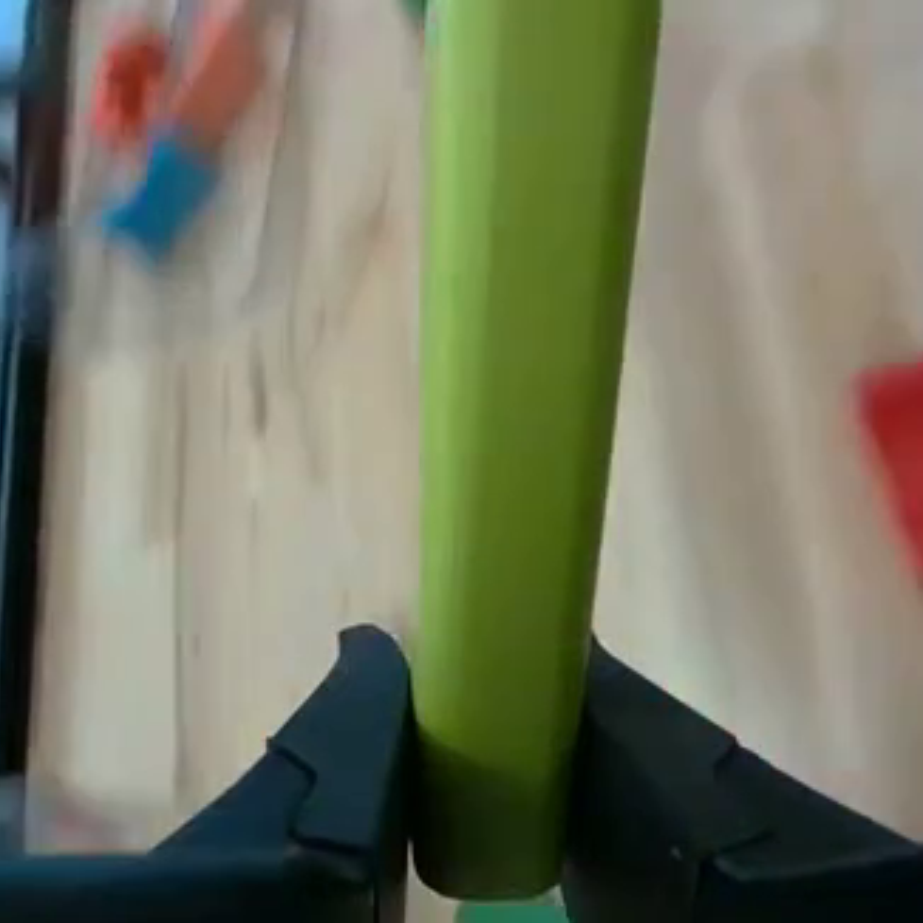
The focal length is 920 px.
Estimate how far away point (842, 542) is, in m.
0.281
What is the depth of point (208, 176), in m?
0.479
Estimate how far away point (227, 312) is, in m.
0.448
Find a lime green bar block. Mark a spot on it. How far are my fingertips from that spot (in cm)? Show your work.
Where the fingertips would meet: pixel (467, 679), depth ≈ 11.0 cm
Lime green bar block: pixel (539, 60), depth ≈ 5.6 cm
Ahead = object depth - fingertip depth = 5.6 - 11.0 = -5.4 cm
Right of the fingertips ≈ 0.0 cm
Down from the fingertips ≈ -4.7 cm
Straight-line distance = sqrt(ahead^2 + right^2 + down^2) = sqrt((-5.4)^2 + 0.0^2 + (-4.7)^2) = 7.2 cm
